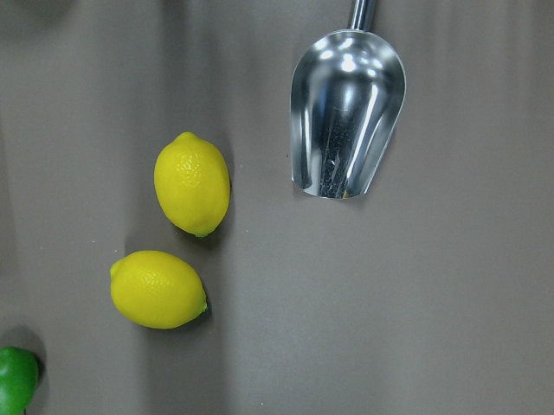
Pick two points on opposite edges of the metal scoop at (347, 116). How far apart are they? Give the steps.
Real size ≈ 14.8 cm
Edges: (347, 28), (347, 197)
Size in the image = 197 − 28 = 169 px
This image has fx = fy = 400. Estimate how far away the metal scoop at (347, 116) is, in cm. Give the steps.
Depth = focal length × real size / size in the image = 400 × 14.8 / 169 = 35.0 cm
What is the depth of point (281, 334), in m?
0.413
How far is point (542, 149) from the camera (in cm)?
38.1
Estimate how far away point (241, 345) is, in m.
0.417
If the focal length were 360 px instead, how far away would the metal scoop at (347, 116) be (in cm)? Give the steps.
Depth = focal length × real size / size in the image = 360 × 14.8 / 169 = 31.5 cm
